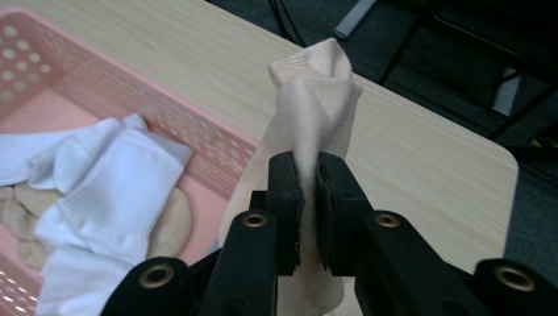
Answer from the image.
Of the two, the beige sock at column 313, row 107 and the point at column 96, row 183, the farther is the point at column 96, row 183.
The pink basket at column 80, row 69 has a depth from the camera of 29.1cm.
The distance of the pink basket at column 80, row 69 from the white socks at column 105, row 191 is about 13.9cm.
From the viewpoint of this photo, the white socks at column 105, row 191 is 24.7cm away.
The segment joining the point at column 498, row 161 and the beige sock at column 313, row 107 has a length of 34.1cm.
